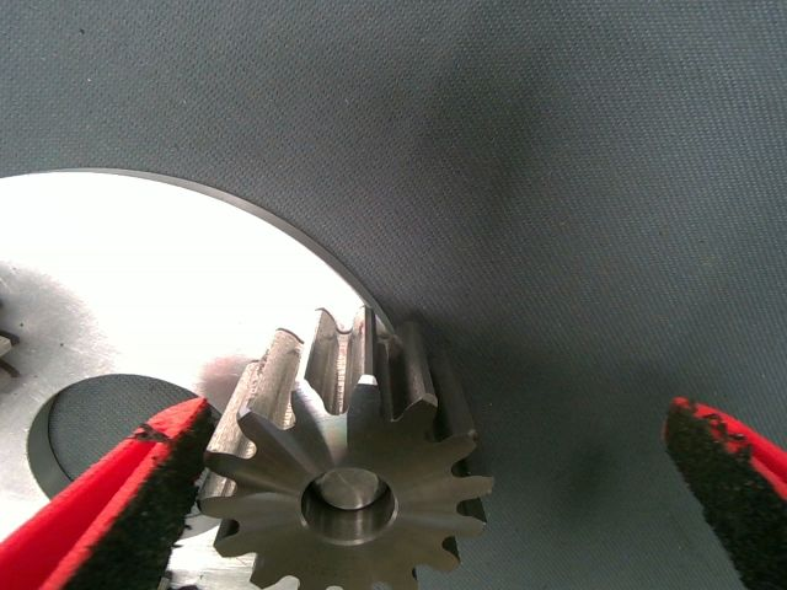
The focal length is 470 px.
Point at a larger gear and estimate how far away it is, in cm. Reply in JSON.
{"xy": [351, 494], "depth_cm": 8.6}
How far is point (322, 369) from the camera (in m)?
0.08
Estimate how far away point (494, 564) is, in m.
0.14
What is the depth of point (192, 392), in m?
0.11
